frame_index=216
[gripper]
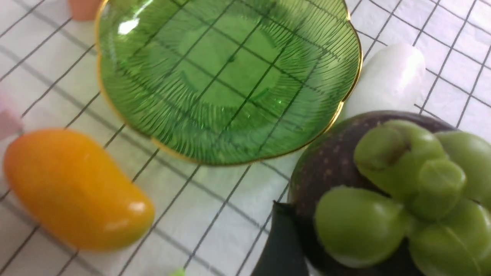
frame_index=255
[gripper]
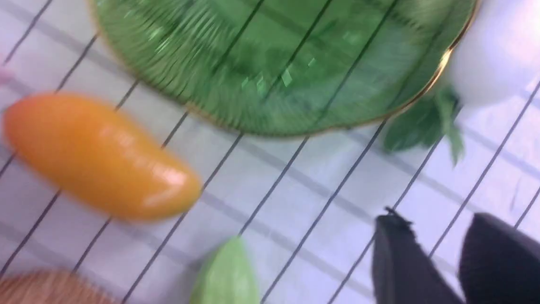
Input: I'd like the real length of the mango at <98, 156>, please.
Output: 12.4 cm
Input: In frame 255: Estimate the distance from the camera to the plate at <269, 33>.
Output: 30.7 cm
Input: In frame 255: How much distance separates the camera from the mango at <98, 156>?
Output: 25.7 cm
